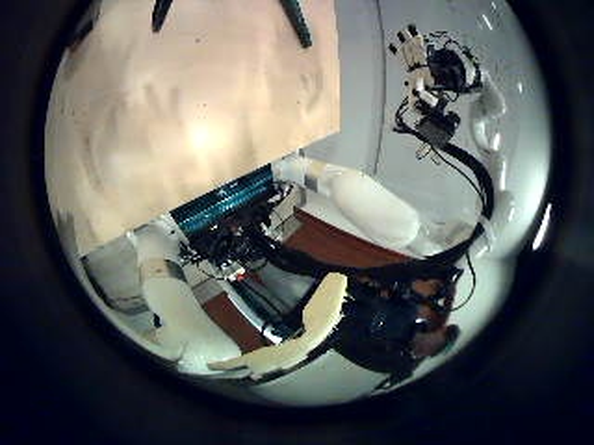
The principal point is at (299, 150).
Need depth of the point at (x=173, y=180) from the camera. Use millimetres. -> Around 206 millimetres.
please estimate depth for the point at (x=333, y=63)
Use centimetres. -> The depth is 57.0 centimetres.
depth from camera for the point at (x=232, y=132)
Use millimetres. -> The depth is 292 millimetres.
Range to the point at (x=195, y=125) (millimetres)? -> About 226 millimetres from the camera.
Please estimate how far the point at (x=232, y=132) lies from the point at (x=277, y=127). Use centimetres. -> Somewhere around 13.5 centimetres.
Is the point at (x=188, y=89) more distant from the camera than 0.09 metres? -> yes
